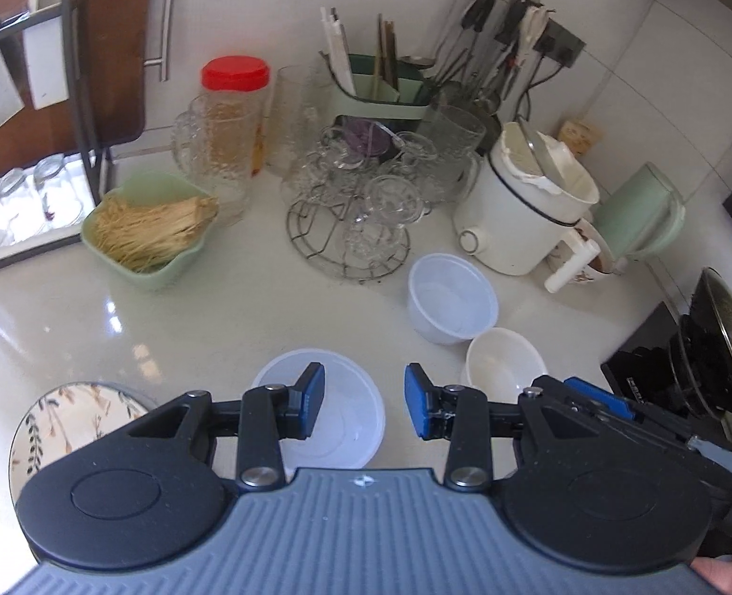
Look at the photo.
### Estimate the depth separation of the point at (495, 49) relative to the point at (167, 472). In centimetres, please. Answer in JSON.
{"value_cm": 39.4}

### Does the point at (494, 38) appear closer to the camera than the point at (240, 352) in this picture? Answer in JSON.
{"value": false}

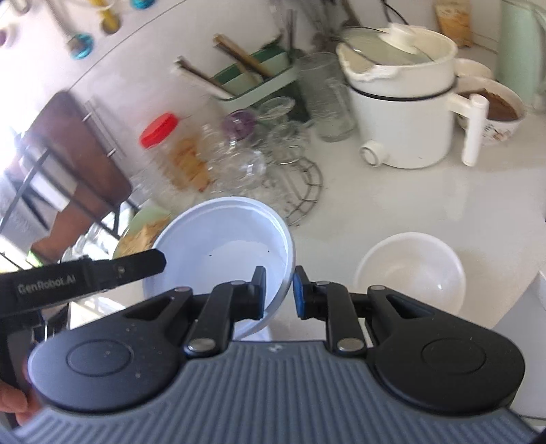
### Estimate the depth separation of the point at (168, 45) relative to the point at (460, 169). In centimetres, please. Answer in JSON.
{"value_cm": 8.1}

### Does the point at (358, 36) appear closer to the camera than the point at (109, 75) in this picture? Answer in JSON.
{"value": true}

